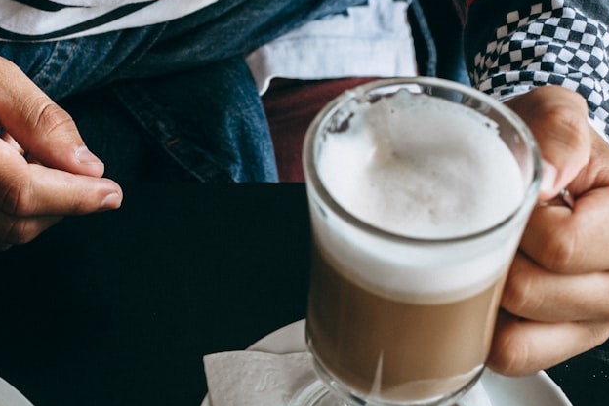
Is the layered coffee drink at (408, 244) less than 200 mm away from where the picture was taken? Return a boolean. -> False
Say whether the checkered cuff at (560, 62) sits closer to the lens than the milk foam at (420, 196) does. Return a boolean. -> False
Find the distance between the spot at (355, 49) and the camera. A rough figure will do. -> 768 mm.
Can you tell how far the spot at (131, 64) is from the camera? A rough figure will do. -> 744 mm.
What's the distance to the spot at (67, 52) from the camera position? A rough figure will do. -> 722 mm.
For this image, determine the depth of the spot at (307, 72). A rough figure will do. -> 767 mm.
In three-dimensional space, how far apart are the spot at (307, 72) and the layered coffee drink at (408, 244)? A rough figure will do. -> 347 mm.
